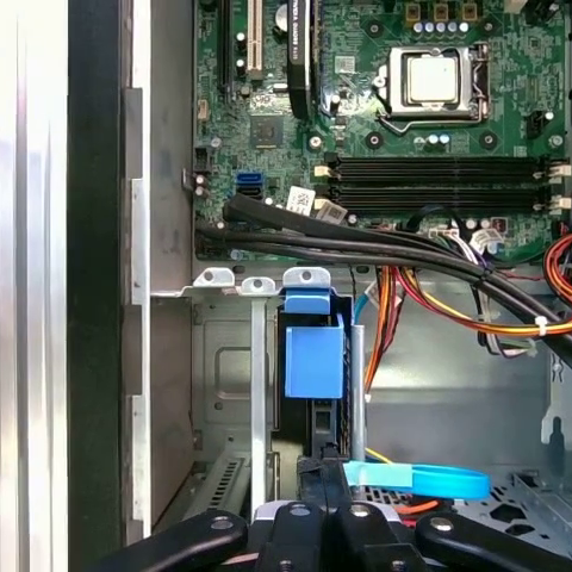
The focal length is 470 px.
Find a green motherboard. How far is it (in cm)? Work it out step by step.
Pixel: (248, 131)
Edge pixels: (194, 111), (565, 111)
Apparent span = 565 − 194 = 371 px
Real span ≈ 24.5 cm
Depth = focal length × real span / apparent span = 470 × 24.5 / 371 = 31.0 cm
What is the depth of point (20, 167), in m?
0.34
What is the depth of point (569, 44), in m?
0.31
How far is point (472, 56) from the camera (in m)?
0.31
